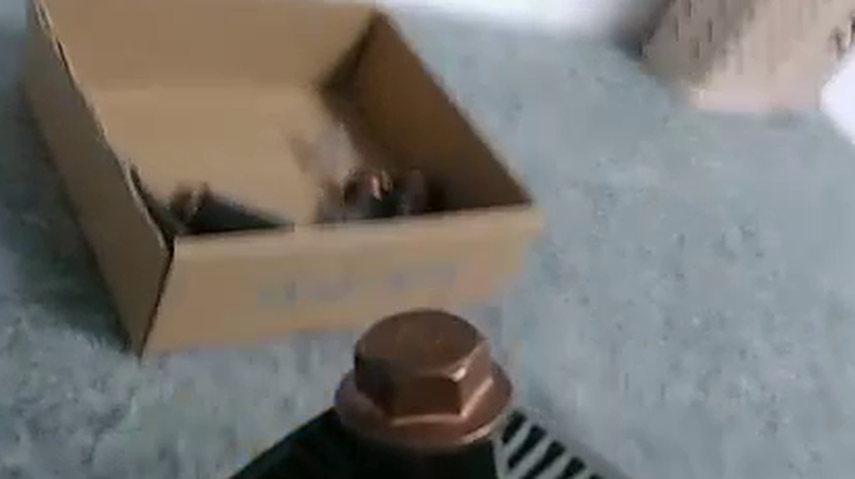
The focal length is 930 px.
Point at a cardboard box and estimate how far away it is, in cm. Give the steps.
Position in the image: (169, 77)
Opposite edges: (57, 164), (465, 118)
Size in the image = √((465 − 57)² + (164 − 118)²) = 411 px
True size ≈ 16.6 cm
Distance from the camera = focal length × true size / size in the image = 930 × 16.6 / 411 = 37.6 cm
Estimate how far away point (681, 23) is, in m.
0.616
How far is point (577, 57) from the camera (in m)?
0.618
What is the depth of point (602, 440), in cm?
35.5
